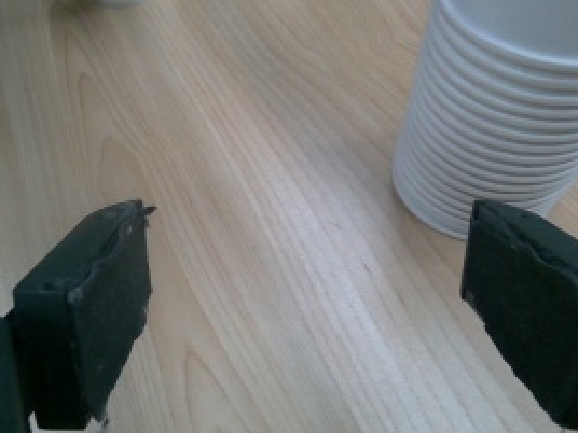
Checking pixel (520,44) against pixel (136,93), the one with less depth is pixel (520,44).
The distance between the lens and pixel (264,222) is 21 cm.
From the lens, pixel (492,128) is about 15 cm away.
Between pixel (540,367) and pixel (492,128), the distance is 10 cm.
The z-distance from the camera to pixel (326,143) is 24 cm.
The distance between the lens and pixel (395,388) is 17 cm.
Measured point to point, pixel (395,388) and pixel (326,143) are 12 cm apart.
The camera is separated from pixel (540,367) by 8 cm.
